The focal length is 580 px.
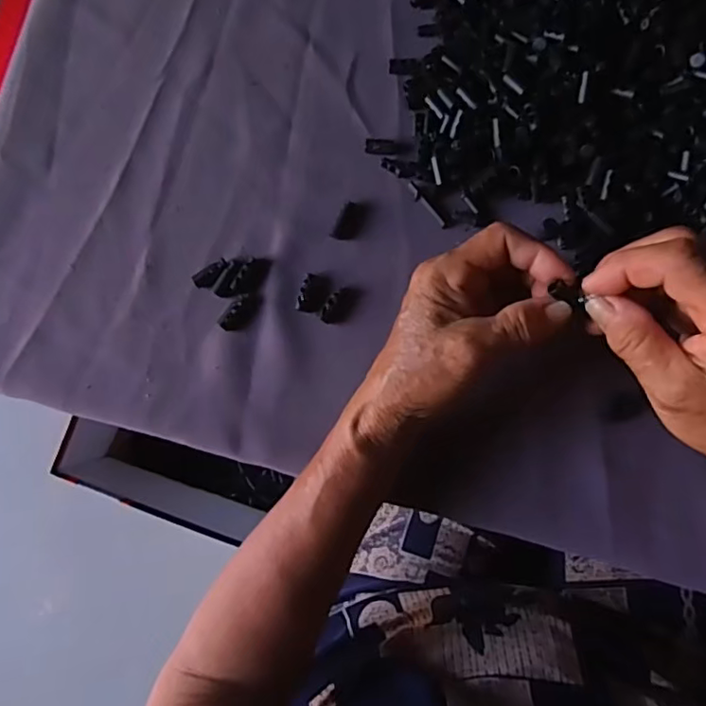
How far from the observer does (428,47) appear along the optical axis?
0.37 meters

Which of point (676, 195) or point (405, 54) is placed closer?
point (676, 195)

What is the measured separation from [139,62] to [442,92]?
212mm

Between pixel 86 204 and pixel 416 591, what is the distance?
0.35 metres

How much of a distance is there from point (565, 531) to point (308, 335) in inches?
7.57

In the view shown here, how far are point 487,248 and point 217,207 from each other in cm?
18.6

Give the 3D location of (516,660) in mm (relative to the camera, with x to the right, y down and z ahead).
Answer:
(97, 182, 345)

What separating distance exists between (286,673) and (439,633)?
0.11 metres

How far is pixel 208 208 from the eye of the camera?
379 millimetres

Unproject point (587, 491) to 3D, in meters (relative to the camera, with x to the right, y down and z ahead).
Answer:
(0.137, 0.081, 0.338)

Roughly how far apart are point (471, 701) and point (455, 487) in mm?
111

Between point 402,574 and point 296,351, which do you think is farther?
point 402,574

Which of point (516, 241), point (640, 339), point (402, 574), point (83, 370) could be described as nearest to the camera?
point (640, 339)

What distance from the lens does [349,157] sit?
37.3cm

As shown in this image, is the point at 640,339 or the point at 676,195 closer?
the point at 640,339

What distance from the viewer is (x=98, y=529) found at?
2.04 meters

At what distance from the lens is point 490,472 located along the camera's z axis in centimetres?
34.2

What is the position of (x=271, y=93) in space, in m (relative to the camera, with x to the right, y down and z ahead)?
(-0.055, -0.175, 0.386)

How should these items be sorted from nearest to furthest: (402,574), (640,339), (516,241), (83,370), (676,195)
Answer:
(640,339), (516,241), (676,195), (83,370), (402,574)

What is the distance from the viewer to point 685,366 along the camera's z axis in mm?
251

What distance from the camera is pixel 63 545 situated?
196.2cm

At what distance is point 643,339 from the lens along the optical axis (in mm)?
260

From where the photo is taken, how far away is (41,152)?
396mm
